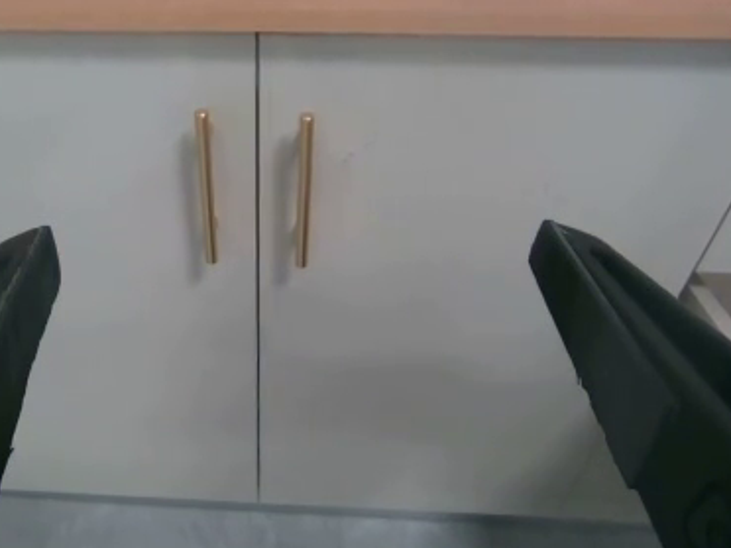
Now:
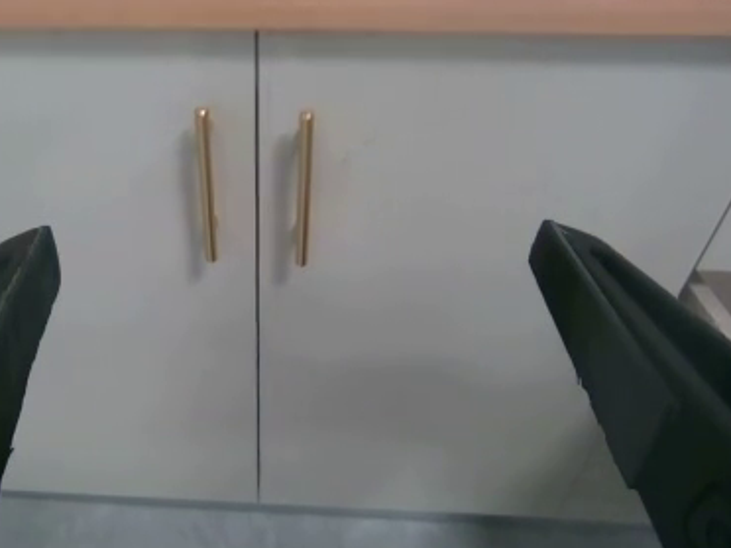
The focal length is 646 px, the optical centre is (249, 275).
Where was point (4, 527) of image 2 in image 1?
[5, 526]
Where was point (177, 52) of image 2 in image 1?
[178, 54]
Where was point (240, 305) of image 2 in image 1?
[240, 306]
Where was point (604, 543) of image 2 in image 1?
[603, 542]
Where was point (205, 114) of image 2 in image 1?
[205, 117]
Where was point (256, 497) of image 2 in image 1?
[256, 497]
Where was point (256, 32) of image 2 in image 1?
[257, 35]
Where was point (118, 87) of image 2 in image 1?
[119, 89]
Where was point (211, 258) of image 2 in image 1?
[211, 259]
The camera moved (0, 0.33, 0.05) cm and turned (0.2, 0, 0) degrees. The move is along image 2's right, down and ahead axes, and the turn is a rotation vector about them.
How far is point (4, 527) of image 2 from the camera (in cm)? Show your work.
Same point in image 1: (5, 526)
Lens distortion: small
With the camera's turn undone = (5, 526) rotated by (-0.2, 0, 0) degrees = (5, 529)
Shift in y = 529 - 527 = 2 px, too small to triangulate
Depth ≈ 100.5 cm
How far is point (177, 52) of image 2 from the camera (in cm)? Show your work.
Same point in image 1: (178, 54)
Lens distortion: small
With the camera's turn undone = (178, 54) rotated by (-0.2, 0, 0) degrees = (178, 57)
Shift in y = 57 - 52 = 5 px, too small to triangulate
Depth ≈ 48.6 cm
